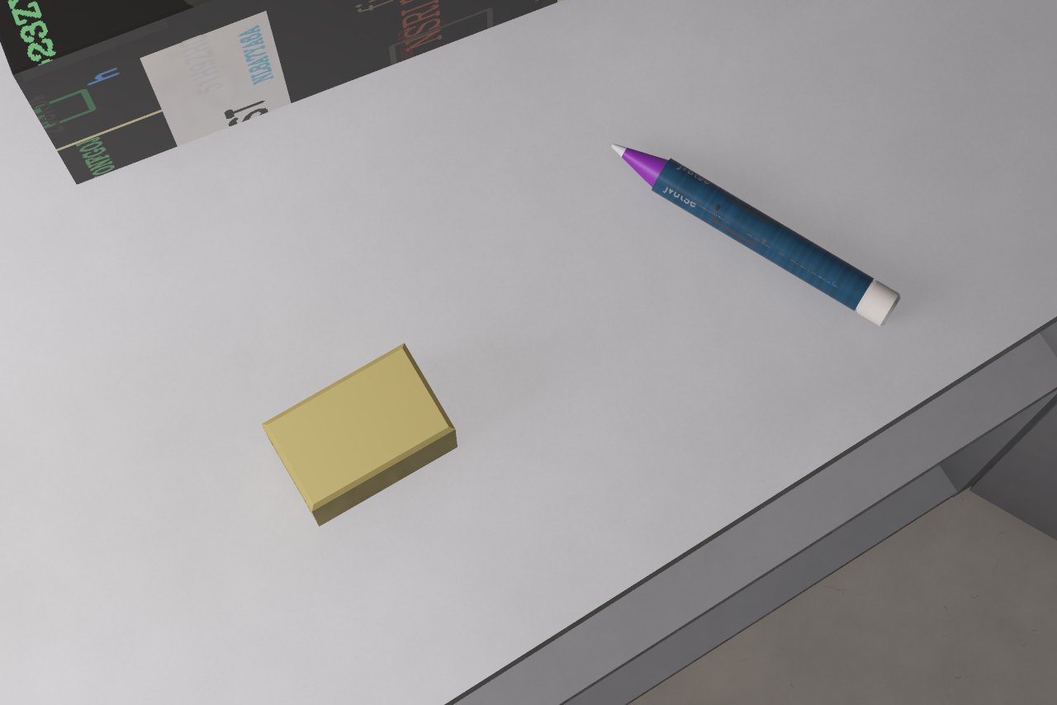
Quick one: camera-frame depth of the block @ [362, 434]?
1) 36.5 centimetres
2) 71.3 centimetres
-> 2)
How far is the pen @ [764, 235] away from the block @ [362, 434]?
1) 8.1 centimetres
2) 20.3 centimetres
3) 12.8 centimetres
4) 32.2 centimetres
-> 3)
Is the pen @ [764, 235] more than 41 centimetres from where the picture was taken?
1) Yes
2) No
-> 1)
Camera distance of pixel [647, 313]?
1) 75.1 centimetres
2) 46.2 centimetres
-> 1)
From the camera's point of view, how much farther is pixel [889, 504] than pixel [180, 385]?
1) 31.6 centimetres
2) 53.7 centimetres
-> 2)
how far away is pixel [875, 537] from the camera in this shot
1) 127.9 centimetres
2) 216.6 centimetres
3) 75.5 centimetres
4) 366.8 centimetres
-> 1)
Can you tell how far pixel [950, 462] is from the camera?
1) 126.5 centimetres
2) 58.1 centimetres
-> 1)
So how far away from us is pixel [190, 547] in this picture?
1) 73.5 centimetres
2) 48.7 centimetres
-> 1)
